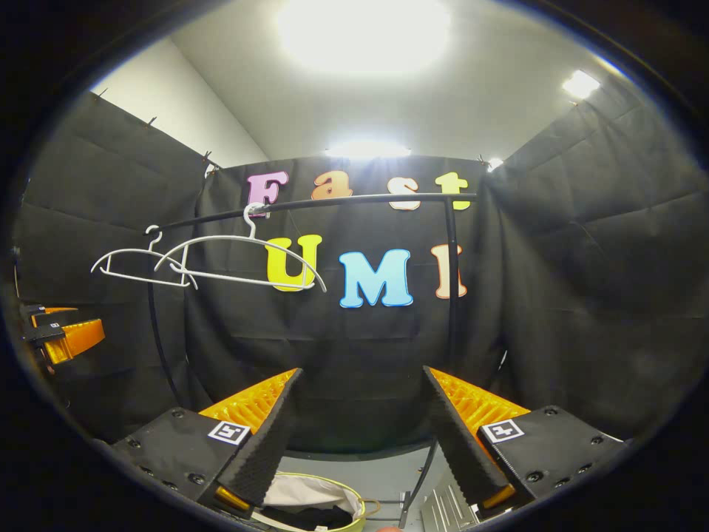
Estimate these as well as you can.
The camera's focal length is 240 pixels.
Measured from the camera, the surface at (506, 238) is 1.046 m away.
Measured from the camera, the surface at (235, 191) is 1.261 m away.
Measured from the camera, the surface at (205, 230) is 1.181 m away.
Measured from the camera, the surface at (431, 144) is 2.370 m away.
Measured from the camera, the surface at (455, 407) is 0.086 m away.
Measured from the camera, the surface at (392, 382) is 0.976 m away.
